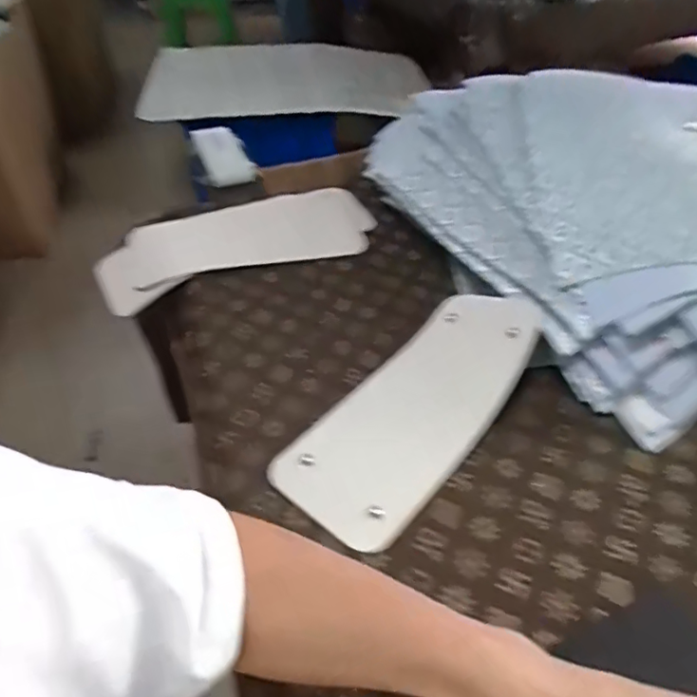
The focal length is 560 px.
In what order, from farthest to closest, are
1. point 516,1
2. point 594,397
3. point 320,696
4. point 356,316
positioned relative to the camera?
point 516,1
point 356,316
point 594,397
point 320,696

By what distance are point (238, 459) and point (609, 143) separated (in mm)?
511

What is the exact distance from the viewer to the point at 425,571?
0.435 meters

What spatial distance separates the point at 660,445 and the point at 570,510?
12.0 centimetres

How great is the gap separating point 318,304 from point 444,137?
0.937ft

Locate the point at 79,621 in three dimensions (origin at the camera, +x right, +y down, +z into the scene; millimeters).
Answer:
(-110, 112, 231)

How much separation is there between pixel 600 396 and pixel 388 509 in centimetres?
23.5

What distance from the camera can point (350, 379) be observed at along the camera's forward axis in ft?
1.893

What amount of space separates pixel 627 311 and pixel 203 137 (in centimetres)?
82.9

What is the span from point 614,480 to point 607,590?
3.93 inches

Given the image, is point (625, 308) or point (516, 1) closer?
point (625, 308)

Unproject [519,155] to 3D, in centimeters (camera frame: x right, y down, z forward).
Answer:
(20.5, -23.1, 67.3)

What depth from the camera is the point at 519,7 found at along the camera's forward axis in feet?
5.911

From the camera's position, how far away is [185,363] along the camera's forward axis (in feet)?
2.020

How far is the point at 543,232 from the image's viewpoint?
0.588 metres

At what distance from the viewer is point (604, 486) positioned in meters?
0.486

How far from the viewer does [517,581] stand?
0.429 m

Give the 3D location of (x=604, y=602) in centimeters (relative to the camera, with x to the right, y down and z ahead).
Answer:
(18.9, 18.8, 41.7)

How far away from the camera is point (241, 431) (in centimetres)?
52.2

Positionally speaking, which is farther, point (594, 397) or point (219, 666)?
point (594, 397)

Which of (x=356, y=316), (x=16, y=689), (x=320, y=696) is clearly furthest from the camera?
(x=356, y=316)

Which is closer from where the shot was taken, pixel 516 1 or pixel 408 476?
pixel 408 476

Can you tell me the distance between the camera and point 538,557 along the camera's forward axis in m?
0.442
